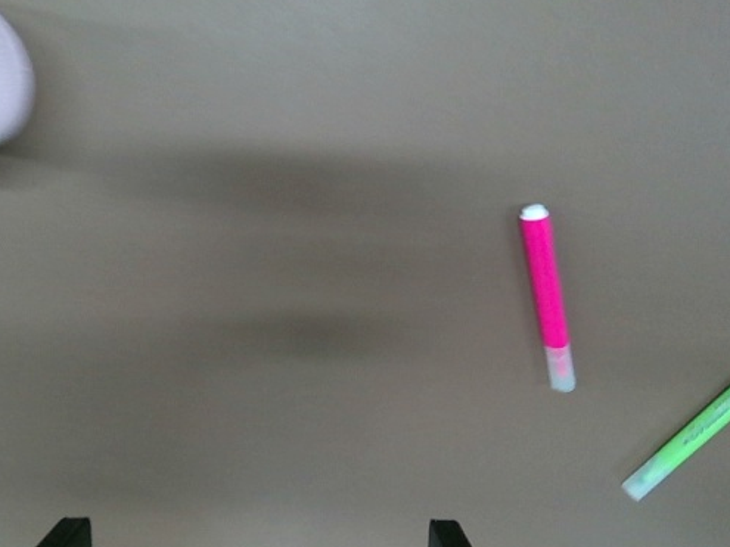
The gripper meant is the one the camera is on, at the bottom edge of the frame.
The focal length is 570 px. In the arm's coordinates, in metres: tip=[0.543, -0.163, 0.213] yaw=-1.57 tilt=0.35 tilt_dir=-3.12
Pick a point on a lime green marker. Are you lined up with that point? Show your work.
Lime green marker: pixel (708, 426)
Where the gripper would land: (277, 268)
Error right in the picture ≈ 0.298 m
Error up in the picture ≈ -0.116 m
Picture right, in the arm's axes = (cos(yaw), sin(yaw)) = (cos(-1.57), sin(-1.57)) = (0.001, -1.000)
Picture up, in the arm's axes = (-sin(yaw), cos(yaw)) = (1.000, 0.001)
Move = error right * picture right + error up * picture up = 0.298 * (0.001, -1.000) + (-0.116) * (1.000, 0.001) = (-0.116, -0.298) m
New position = tip + move = (0.543, -0.163) + (-0.116, -0.298) = (0.427, -0.461) m
Length of the move = sqrt((-0.116)^2 + (-0.298)^2) = 0.320 m
Lined up (within 0.02 m)? 0.320 >= 0.02, so no
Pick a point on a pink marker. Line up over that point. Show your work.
Pink marker: pixel (534, 217)
Where the gripper would land: (277, 268)
Error right in the picture ≈ 0.155 m
Error up in the picture ≈ 0.033 m
Picture right, in the arm's axes = (cos(yaw), sin(yaw)) = (cos(-1.57), sin(-1.57)) = (0.001, -1.000)
Picture up, in the arm's axes = (-sin(yaw), cos(yaw)) = (1.000, 0.001)
Move = error right * picture right + error up * picture up = 0.155 * (0.001, -1.000) + 0.033 * (1.000, 0.001) = (0.033, -0.155) m
New position = tip + move = (0.543, -0.163) + (0.033, -0.155) = (0.576, -0.318) m
Length of the move = sqrt(0.033^2 + (-0.155)^2) = 0.158 m
Lined up before moving (within 0.02 m)? 0.158 >= 0.02, so no
